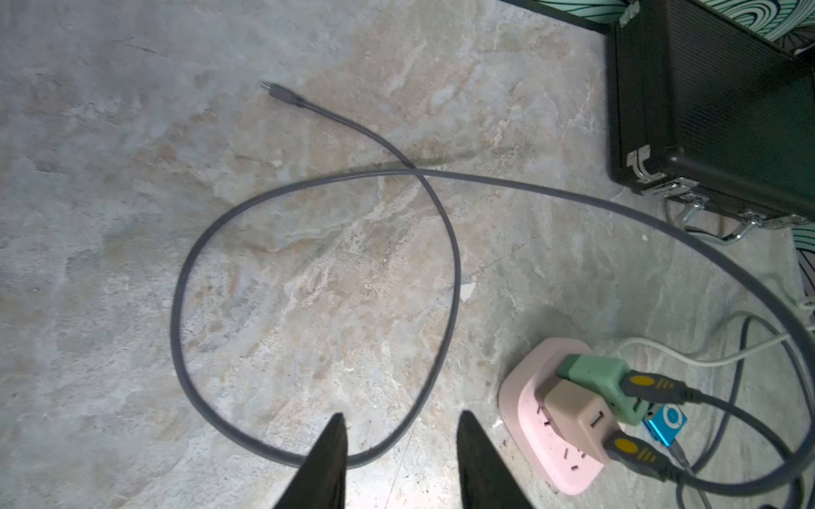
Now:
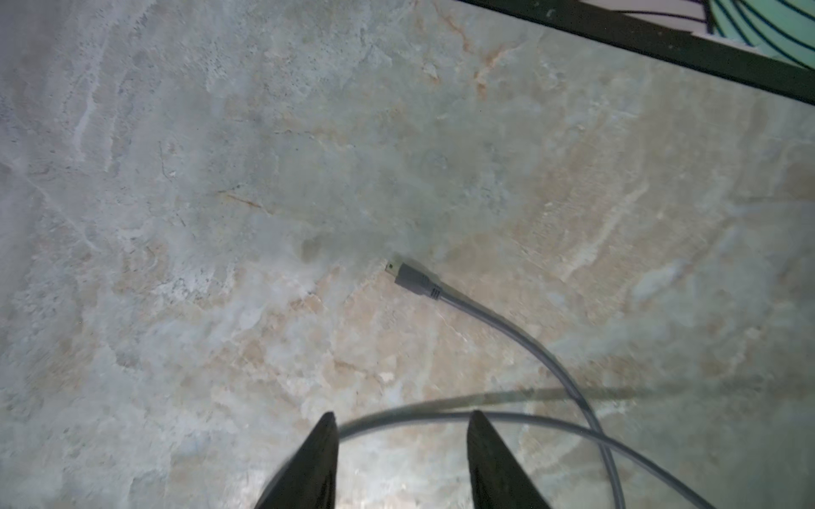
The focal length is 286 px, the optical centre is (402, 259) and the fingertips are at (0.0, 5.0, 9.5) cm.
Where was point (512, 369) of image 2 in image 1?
[364, 152]
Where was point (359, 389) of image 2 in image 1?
[257, 173]
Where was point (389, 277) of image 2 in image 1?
[266, 97]
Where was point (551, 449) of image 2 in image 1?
[400, 200]
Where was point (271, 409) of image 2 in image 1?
[188, 192]
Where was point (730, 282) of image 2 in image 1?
[485, 95]
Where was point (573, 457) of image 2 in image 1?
[415, 203]
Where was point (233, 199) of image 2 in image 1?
[130, 47]
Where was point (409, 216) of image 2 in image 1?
[274, 59]
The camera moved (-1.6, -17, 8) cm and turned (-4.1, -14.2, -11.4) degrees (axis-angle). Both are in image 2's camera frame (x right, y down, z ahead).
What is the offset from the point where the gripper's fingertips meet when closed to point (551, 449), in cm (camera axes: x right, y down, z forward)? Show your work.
Match in image 1: (400, 200)
Lens distortion: small
Corrected for the turn = (400, 200) rotated by (4.1, 14.2, 11.4) degrees = (487, 184)
Parallax in y = 184 - 449 = -265 px
Pixels from centre = 184 - 259 = -75 px
Depth = (focal length * move down - pixels from centre * move ahead) / parallax = (286 * (-17) - (-75) * 8) / (-265) = (-4862 - (-600)) / (-265) = -4262 / (-265) = 16.1 cm
Right of the camera ≈ 8.4 cm
Down from the camera ≈ 10.0 cm
Offset = (right, down, depth) - fingertips = (8.4, 10.0, 16.1) - (0.0, 5.0, 9.5) = (8.4, 5.0, 6.6) cm
Would closing now pinch that exact spot? no
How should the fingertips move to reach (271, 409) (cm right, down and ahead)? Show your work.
Match in image 1: (188, 192)
Lens distortion: small
Corrected for the turn = (188, 192) rotated by (4.1, 14.2, 11.4) degrees = (296, 150)
Parallax in y = 150 - 409 = -259 px
Pixels from centre = 150 - 259 = -109 px
Depth = (focal length * move down - pixels from centre * move ahead) / parallax = (286 * (-17) - (-109) * 8) / (-259) = (-4862 - (-872)) / (-259) = -3990 / (-259) = 15.4 cm
Right of the camera ≈ -7.0 cm
Down from the camera ≈ 7.5 cm
Offset = (right, down, depth) - fingertips = (-7.0, 7.5, 15.4) - (0.0, 5.0, 9.5) = (-7.0, 2.5, 5.9) cm
Would closing now pinch that exact spot? no
